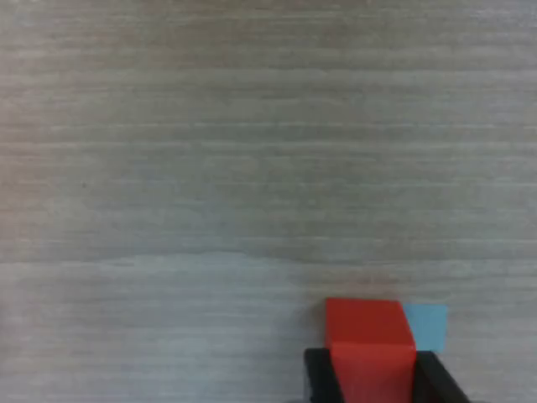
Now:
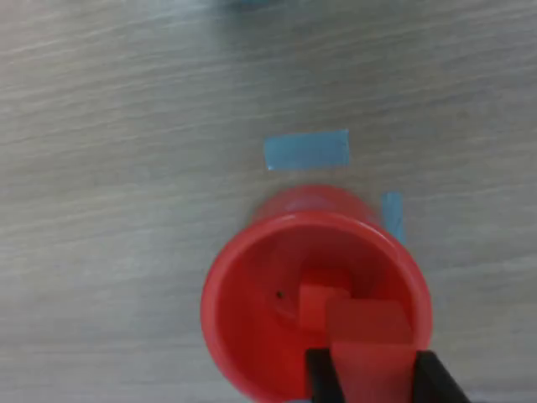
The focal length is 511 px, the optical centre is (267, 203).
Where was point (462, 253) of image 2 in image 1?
[34, 242]
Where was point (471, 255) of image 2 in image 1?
[47, 247]
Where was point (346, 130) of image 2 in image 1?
out of view
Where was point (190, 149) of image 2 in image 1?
out of view
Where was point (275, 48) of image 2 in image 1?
out of view
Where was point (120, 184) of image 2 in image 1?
out of view
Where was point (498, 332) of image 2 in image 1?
[101, 368]
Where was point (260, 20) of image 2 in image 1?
out of view
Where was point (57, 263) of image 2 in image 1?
out of view
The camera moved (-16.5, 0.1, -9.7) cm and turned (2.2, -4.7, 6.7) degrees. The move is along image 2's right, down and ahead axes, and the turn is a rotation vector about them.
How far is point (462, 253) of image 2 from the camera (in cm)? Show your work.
Same point in image 1: (34, 242)
Lens distortion: small
With the camera's turn undone = (34, 242) rotated by (-2.2, 4.7, -6.7) degrees = (89, 284)
Shift in x = 89 - 462 = -373 px
Pixels from centre = 89 - 267 = -178 px
Depth = (focal length * move right - pixels from centre * move ahead) / shift = (511 * (-16.5) - (-178) * (-9.7)) / (-373) = (-8431.5 - 1726.6) / (-373) = -10158.1 / (-373) = 27.2 cm
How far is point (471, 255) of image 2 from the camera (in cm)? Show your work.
Same point in image 1: (47, 247)
Lens distortion: small
With the camera's turn undone = (47, 247) rotated by (-2.2, 4.7, -6.7) degrees = (102, 288)
Shift in x = 102 - 471 = -369 px
Pixels from centre = 102 - 267 = -165 px
Depth = (focal length * move right - pixels from centre * move ahead) / shift = (511 * (-16.5) - (-165) * (-9.7)) / (-369) = (-8431.5 - 1600.5) / (-369) = -10032 / (-369) = 27.2 cm
